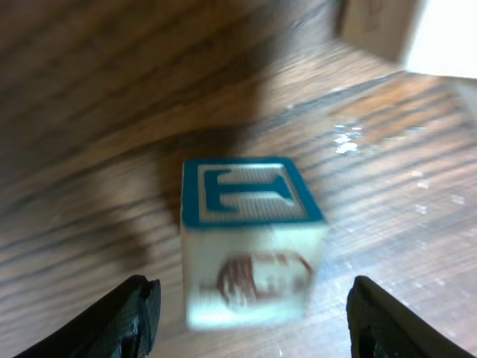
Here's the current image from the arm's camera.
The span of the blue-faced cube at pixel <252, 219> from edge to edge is 2.8 cm.
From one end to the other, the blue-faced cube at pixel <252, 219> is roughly 4.2 cm.
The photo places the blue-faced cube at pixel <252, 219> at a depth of 6.7 cm.
